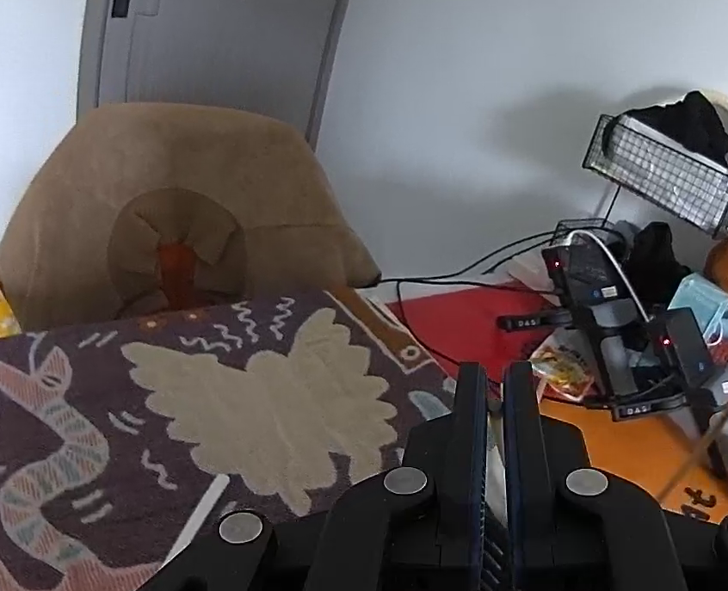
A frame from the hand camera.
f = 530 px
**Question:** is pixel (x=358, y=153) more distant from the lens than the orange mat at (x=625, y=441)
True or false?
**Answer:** True.

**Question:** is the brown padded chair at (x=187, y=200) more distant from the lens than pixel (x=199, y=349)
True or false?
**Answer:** True.

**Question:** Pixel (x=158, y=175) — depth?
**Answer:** I'd say 70.4 cm.

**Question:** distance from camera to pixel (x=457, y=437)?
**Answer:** Around 9.5 cm.

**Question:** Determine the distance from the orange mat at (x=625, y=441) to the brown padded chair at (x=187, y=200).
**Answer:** Estimated: 65.3 cm.

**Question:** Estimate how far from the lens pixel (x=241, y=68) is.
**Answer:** I'd say 160.6 cm.

